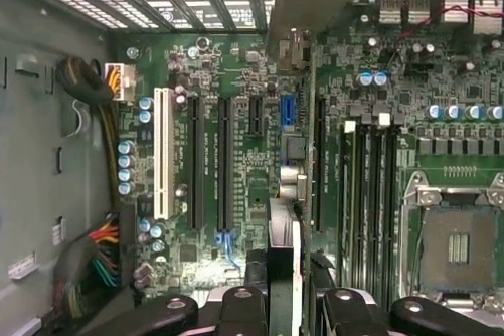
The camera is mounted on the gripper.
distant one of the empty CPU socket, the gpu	The empty CPU socket
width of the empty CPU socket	4.9 centimeters
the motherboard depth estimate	26.8 centimeters
